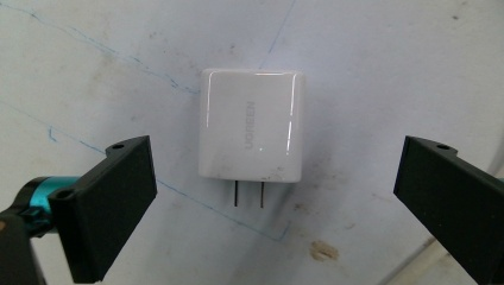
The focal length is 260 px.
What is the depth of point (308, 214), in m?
0.141
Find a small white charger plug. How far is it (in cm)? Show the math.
Location: (251, 126)
Edges: (249, 179), (253, 70)
Apparent size = √((253 − 249)² + (179 − 70)²) = 109 px
Actual size ≈ 4.8 cm
Depth = focal length × actual size ÷ apparent size = 260 × 4.8 ÷ 109 = 11.4 cm
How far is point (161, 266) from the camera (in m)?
0.149
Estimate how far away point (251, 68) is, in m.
0.137
